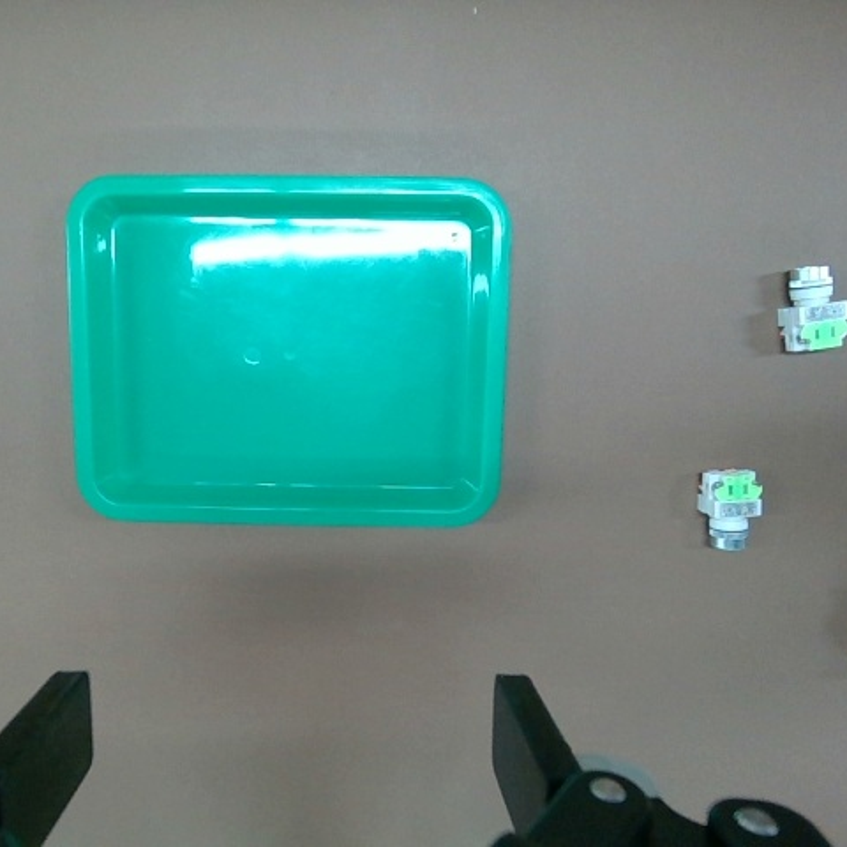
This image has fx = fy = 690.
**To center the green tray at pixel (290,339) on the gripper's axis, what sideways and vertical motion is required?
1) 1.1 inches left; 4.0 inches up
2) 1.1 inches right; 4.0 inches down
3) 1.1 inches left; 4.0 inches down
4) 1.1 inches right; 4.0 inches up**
1) 1.1 inches left; 4.0 inches up

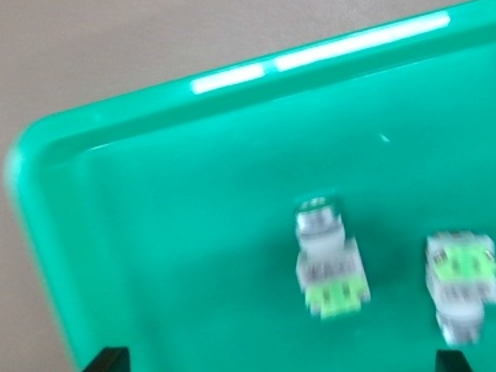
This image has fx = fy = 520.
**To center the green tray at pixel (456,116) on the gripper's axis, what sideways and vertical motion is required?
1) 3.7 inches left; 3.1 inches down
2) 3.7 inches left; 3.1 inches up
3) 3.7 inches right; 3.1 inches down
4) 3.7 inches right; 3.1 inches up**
4) 3.7 inches right; 3.1 inches up

